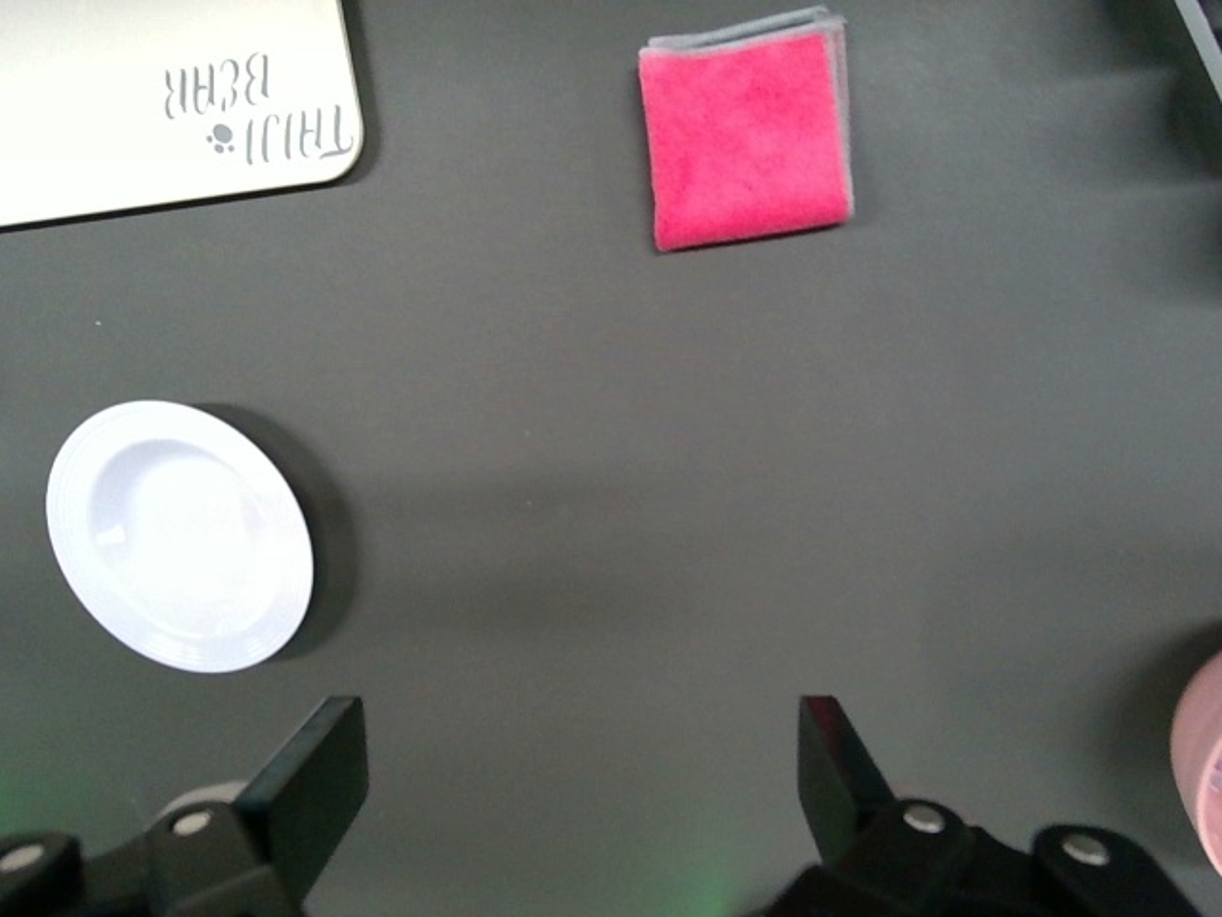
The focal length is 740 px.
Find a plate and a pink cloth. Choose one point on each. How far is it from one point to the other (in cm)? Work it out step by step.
Plate: at (180, 535), depth: about 58.5 cm
Pink cloth: at (745, 100), depth: about 43.8 cm
Difference in the image plane: about 50.6 cm
Depth difference = 58.5 - 43.8 = 14.7 cm
Distance = sqrt(difference in the image plane^2 + depth difference^2) = sqrt(50.6^2 + 14.7^2) = 52.7 cm
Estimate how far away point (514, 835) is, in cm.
62.8
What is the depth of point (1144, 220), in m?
0.436
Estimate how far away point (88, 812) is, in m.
0.700
